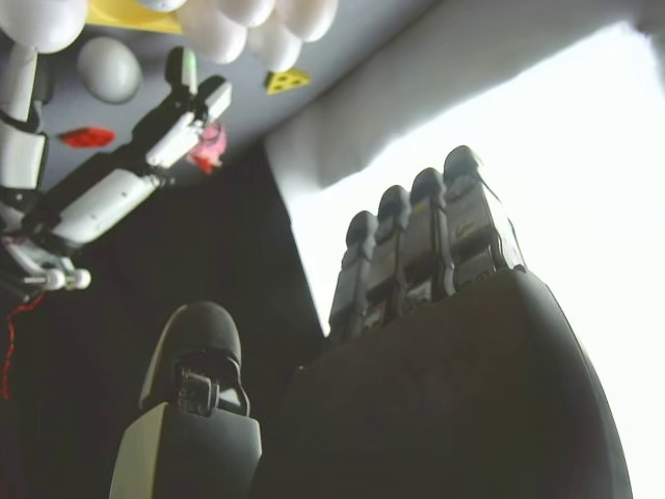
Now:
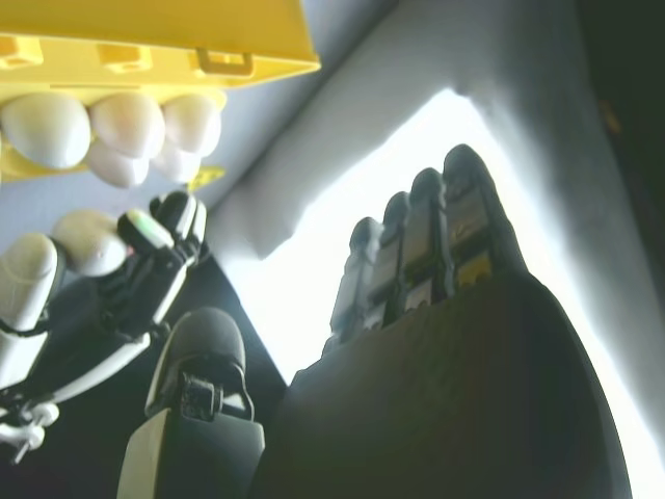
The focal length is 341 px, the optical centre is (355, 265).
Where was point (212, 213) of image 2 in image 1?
[282, 124]
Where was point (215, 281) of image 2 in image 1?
[269, 200]
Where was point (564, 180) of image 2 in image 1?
out of view
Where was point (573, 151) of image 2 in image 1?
out of view
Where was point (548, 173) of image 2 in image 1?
out of view
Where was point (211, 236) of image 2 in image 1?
[275, 152]
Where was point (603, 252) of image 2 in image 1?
out of view
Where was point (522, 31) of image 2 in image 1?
out of view
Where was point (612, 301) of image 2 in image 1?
out of view
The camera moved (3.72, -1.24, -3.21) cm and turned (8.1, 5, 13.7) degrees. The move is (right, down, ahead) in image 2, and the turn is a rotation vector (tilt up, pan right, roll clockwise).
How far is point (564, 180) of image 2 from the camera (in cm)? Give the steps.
Same point in image 1: out of view, so can't triangulate
Depth ≈ 26.0 cm
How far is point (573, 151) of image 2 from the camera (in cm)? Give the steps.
Same point in image 1: out of view, so can't triangulate
Depth ≈ 26.3 cm
